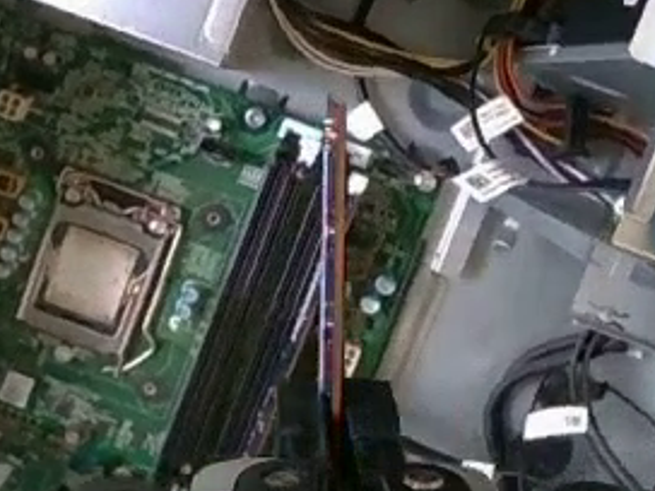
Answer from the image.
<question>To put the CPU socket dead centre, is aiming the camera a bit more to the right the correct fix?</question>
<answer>No.</answer>
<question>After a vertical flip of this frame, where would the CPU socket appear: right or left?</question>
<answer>Left.</answer>
